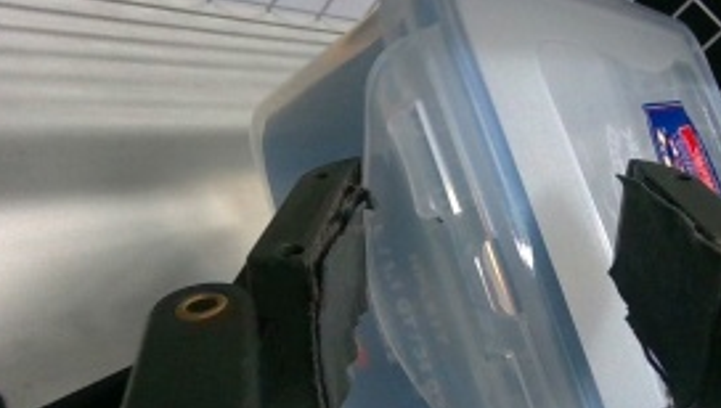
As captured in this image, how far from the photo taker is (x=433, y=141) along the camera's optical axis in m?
0.09

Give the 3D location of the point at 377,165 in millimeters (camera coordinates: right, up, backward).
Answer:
(3, 7, -102)

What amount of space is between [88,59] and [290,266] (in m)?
0.12

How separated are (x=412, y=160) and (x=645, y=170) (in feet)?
0.13

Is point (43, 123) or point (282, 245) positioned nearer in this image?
point (282, 245)

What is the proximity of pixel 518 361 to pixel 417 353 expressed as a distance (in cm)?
1.9

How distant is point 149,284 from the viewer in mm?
137

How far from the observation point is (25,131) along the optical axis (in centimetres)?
14.3

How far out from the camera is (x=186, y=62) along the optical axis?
0.19 m

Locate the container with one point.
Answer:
(542, 109)

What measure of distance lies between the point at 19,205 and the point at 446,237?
93 mm

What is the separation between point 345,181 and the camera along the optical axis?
97 mm

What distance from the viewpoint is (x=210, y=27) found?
0.21 meters

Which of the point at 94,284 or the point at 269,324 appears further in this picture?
the point at 94,284

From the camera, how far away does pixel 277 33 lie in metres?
0.23

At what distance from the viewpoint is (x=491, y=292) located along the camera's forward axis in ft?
0.30

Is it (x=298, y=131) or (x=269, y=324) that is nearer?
(x=269, y=324)

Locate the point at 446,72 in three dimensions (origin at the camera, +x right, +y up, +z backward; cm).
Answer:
(1.4, 2.2, -9.3)
